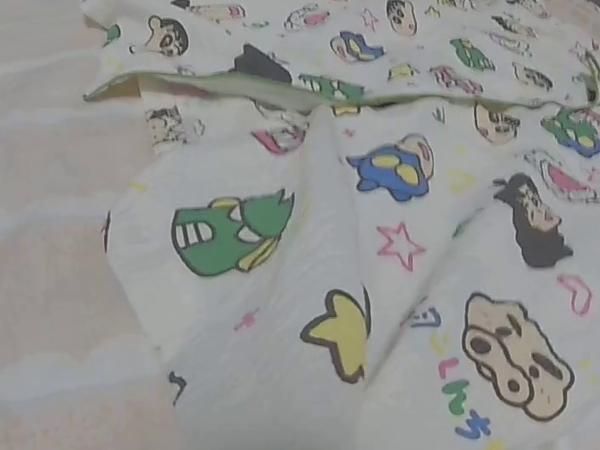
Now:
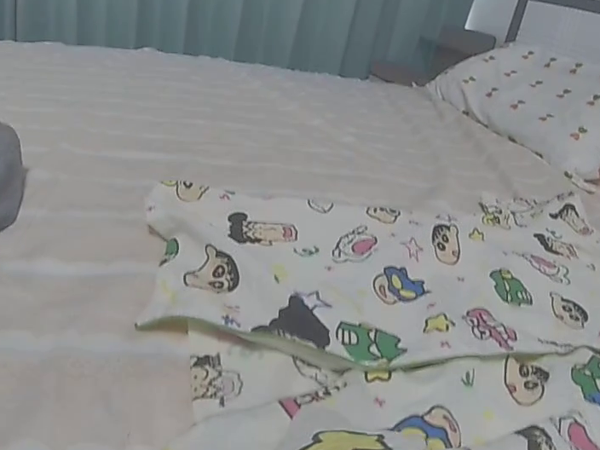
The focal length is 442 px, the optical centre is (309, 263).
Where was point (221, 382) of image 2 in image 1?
[181, 127]
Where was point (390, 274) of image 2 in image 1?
[347, 39]
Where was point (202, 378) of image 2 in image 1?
[161, 127]
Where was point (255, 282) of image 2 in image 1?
[206, 42]
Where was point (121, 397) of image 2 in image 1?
[77, 154]
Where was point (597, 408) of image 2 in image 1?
[572, 152]
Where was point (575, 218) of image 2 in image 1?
[533, 4]
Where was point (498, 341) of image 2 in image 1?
[465, 89]
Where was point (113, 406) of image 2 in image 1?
[70, 163]
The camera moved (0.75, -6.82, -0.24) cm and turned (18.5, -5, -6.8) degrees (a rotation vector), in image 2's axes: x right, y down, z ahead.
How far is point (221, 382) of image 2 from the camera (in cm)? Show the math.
Same point in image 1: (181, 127)
Lens distortion: too large to triangulate
Depth: about 23.3 cm
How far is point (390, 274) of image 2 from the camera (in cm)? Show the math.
Same point in image 1: (347, 39)
Lens distortion: too large to triangulate
Depth: about 36.7 cm
